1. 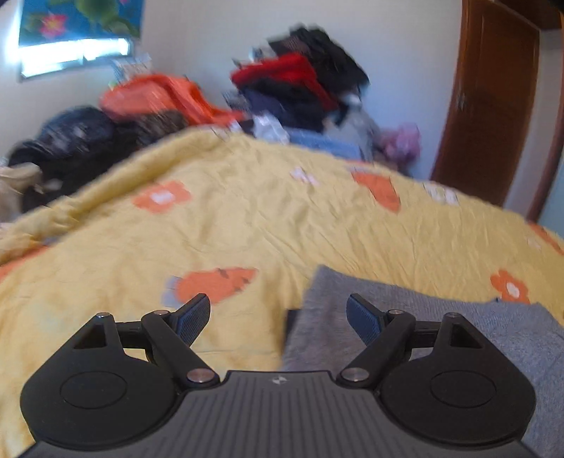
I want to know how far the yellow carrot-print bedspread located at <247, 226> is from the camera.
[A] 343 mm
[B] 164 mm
A
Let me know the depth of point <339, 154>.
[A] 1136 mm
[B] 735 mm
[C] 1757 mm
B
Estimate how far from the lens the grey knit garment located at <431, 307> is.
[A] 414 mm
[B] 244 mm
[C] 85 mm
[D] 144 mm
B
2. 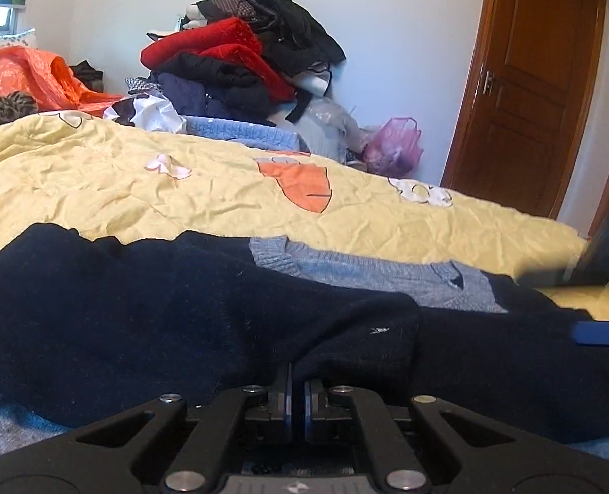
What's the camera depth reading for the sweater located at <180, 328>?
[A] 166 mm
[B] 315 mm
A
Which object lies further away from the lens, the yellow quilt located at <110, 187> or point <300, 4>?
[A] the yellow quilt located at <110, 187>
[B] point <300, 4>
B
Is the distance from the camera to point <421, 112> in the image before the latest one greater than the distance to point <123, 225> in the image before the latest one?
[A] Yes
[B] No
A
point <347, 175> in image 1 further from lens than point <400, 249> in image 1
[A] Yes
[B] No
A
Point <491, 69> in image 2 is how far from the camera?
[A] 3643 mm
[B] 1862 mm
B
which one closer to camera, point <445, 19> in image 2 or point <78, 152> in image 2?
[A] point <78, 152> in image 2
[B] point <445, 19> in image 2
A
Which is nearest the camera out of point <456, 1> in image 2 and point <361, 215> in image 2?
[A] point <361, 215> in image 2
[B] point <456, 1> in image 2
A
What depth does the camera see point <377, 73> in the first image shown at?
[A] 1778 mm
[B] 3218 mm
A
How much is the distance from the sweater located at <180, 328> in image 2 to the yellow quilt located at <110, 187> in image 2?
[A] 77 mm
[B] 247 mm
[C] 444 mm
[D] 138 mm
B
